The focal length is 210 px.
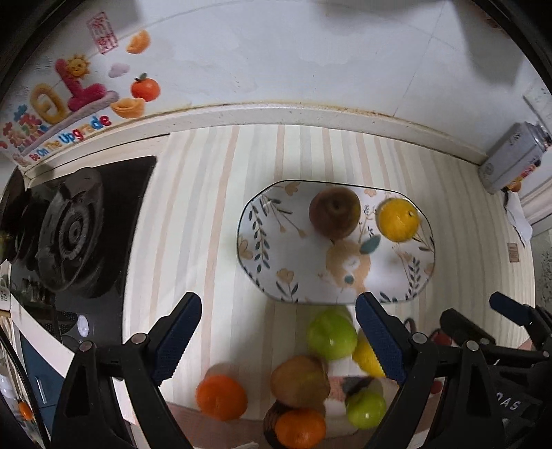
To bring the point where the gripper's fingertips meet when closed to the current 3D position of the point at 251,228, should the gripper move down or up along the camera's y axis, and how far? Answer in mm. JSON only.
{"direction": "up", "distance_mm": 43}

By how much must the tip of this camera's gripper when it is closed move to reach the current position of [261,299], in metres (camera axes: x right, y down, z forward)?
(-0.020, 0.048, 0.132)

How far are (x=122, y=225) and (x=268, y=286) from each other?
272mm

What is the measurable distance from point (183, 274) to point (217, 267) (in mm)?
52

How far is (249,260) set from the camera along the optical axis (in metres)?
0.255

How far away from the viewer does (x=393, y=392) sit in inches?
8.35

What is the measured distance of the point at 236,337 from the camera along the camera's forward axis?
24.7cm

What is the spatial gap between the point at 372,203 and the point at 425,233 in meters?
0.097

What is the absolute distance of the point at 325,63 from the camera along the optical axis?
0.229 meters

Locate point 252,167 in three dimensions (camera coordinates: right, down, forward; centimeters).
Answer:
(-4.0, -10.6, 32.2)

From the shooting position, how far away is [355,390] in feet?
0.718

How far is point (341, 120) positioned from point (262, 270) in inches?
11.45

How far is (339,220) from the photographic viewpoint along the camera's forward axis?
0.755 ft

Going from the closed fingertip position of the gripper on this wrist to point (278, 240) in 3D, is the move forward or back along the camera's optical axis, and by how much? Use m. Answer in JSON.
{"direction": "forward", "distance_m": 0.147}

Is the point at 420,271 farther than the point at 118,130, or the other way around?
the point at 118,130

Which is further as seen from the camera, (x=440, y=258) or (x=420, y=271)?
(x=440, y=258)

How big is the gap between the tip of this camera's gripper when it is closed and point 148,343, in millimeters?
84

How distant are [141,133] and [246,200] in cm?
29.3

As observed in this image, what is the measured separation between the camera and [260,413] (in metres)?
0.211

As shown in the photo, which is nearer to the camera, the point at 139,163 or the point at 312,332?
the point at 312,332

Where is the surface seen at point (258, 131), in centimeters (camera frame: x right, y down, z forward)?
(-3.4, -18.5, 34.7)

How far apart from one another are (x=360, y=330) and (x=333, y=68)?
0.377 metres

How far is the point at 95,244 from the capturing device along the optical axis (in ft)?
0.896

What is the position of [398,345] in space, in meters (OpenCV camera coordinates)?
(0.046, 0.042, 0.063)

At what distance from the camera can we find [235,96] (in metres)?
0.300

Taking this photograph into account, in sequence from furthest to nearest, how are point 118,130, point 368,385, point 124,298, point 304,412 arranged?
point 118,130 > point 124,298 > point 368,385 > point 304,412

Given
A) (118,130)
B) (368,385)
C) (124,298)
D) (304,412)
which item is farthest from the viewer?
(118,130)
